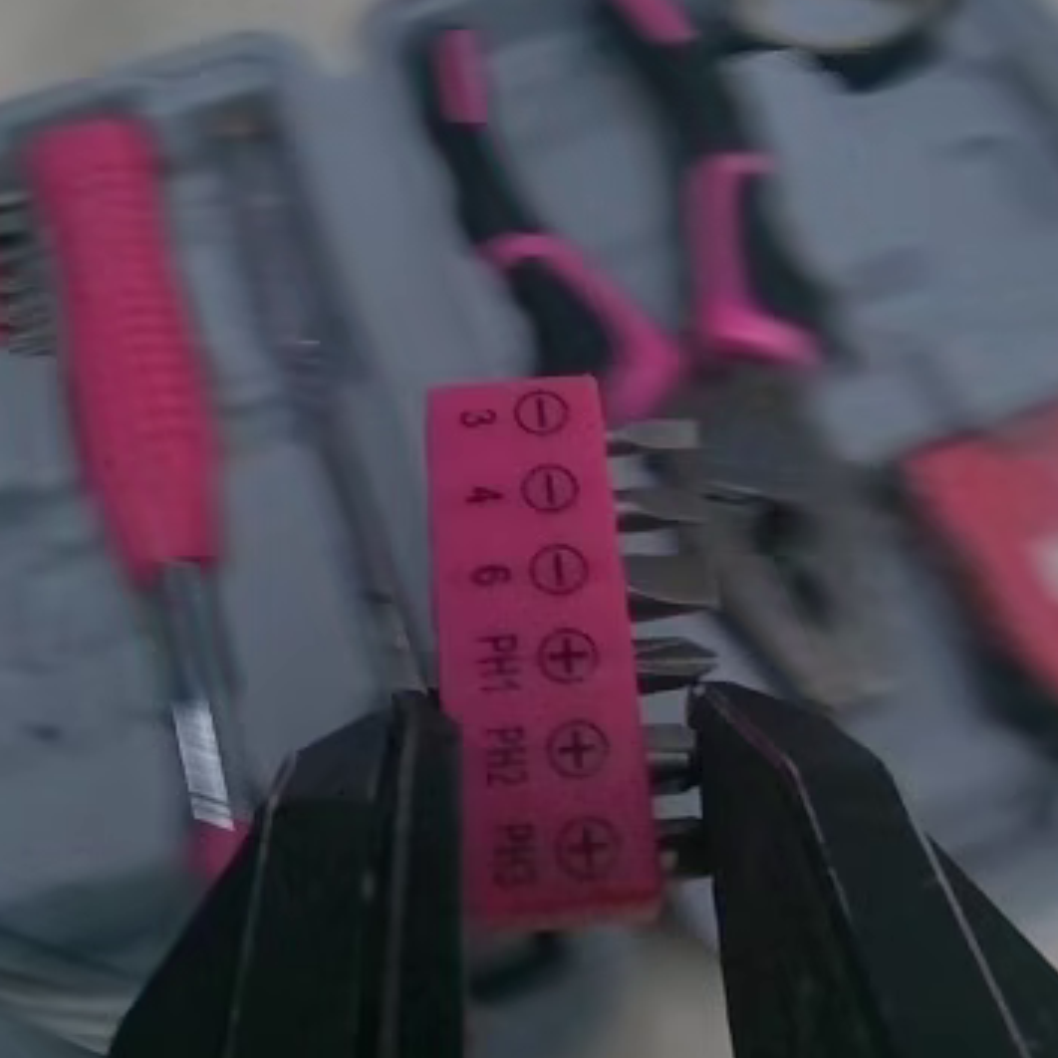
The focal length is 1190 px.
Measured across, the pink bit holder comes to 1.6 cm.
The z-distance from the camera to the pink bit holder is 9.9 cm.
